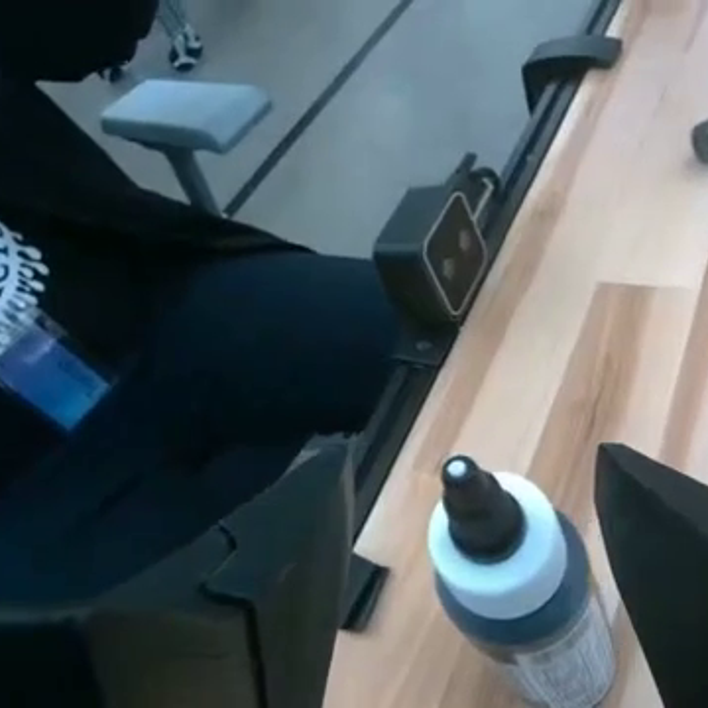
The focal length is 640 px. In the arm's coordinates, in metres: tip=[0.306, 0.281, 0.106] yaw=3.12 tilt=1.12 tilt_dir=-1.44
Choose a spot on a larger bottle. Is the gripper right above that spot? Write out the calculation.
Larger bottle: at (514, 577)
Where the gripper would land: (483, 486)
Offset right in the image ≈ 0.001 m
Offset up in the image ≈ -0.008 m
Image right, in the arm's axes = (cos(yaw), sin(yaw)) = (cos(3.12), sin(3.12)) = (-1.000, 0.022)
Image up, in the arm's axes = (-sin(yaw), cos(yaw)) = (-0.022, -1.000)
Move = offset right · image right + offset up · image up = 0.001 · (-1.000, 0.022) + (-0.008) · (-0.022, -1.000) = (-0.001, 0.008) m
Goal = tip + move = (0.306, 0.281) + (-0.001, 0.008) = (0.305, 0.289) m
Distance to move = √((-0.001)² + 0.008²) = 0.008 m
Lined up (within 0.02 m)? 0.008 < 0.02, so yes
